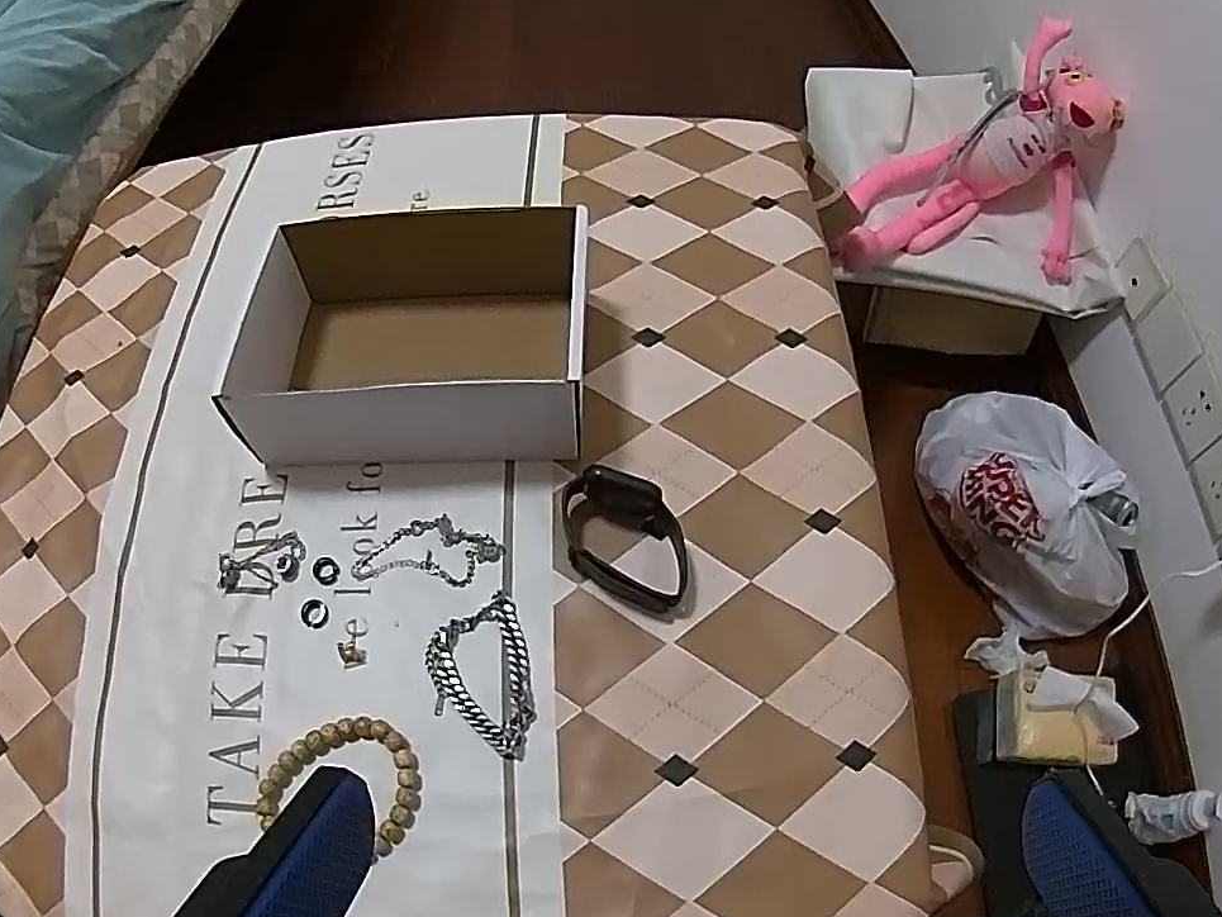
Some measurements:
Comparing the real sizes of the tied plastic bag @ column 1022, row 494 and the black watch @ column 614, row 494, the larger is the tied plastic bag.
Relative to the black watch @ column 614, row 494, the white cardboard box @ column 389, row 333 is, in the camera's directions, 0.140 metres left, 0.100 metres up and 0.047 metres forward.
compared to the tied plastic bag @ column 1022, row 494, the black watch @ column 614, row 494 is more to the left in this shot.
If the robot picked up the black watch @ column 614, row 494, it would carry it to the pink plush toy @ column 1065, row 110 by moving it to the right in the frame.
